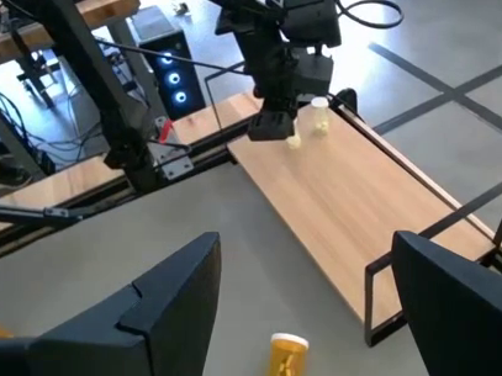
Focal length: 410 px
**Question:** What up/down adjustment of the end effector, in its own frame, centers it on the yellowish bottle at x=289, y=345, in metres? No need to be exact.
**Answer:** 0.28 m down.

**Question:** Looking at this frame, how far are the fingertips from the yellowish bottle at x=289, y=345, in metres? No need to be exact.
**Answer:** Approximately 0.40 m.

